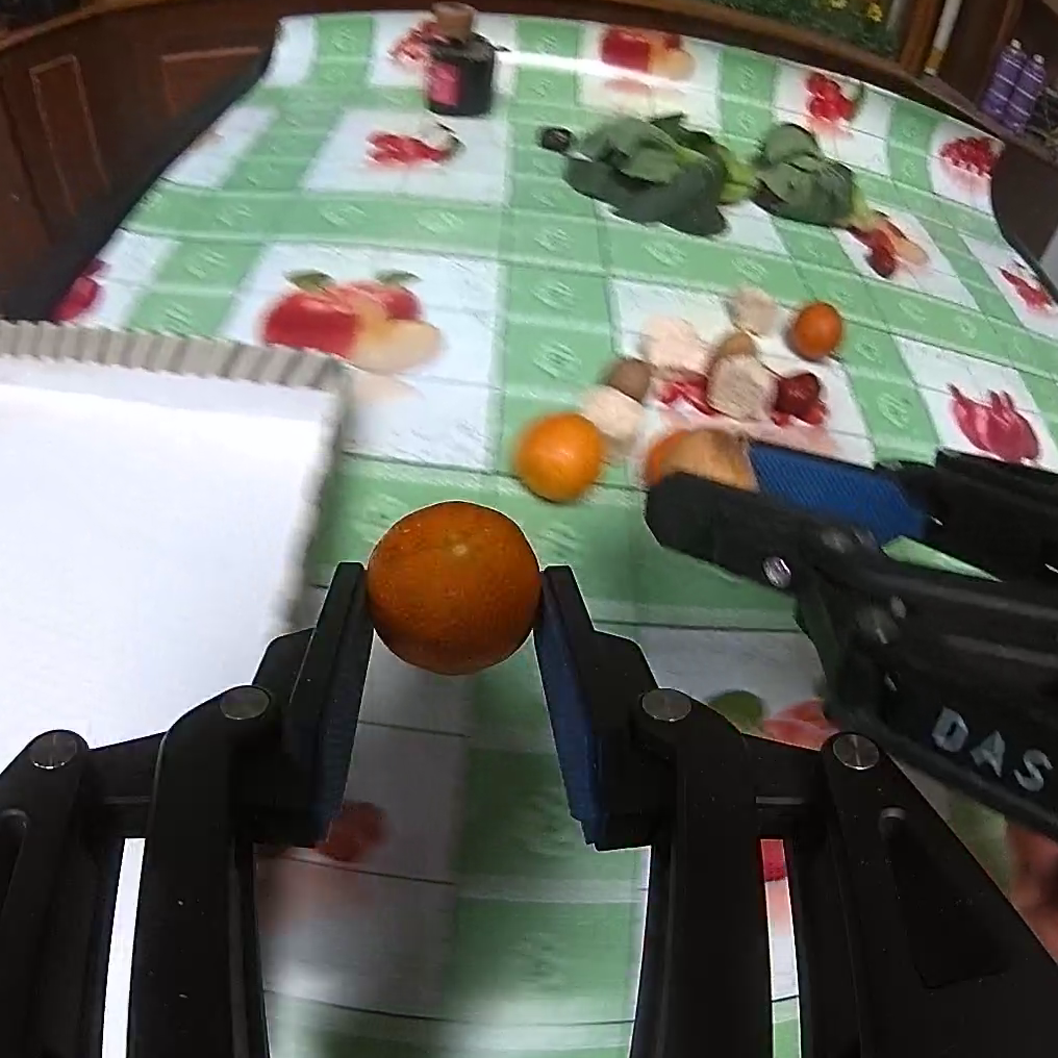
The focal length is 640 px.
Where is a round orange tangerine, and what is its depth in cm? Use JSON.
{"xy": [452, 586], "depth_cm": 10.5}
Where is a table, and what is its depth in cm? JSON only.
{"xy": [543, 296], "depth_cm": 33.1}
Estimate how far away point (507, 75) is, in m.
0.528
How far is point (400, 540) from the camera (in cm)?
11.1
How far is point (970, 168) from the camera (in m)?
0.489
